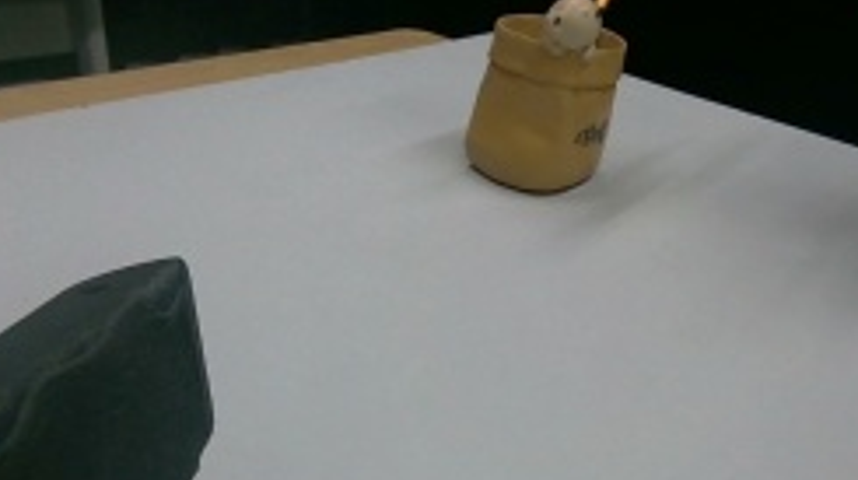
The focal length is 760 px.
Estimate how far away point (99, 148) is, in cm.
37.9
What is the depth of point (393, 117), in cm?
48.4
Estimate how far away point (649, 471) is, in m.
0.249
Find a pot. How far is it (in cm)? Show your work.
Pixel: (541, 106)
Opposite edges: (490, 49), (619, 81)
Size in the image = sqrt((619 - 490)^2 + (81 - 49)^2) = 133 px
True size ≈ 7.1 cm
Distance from the camera = focal length * true size / size in the image = 760 * 7.1 / 133 = 40.6 cm
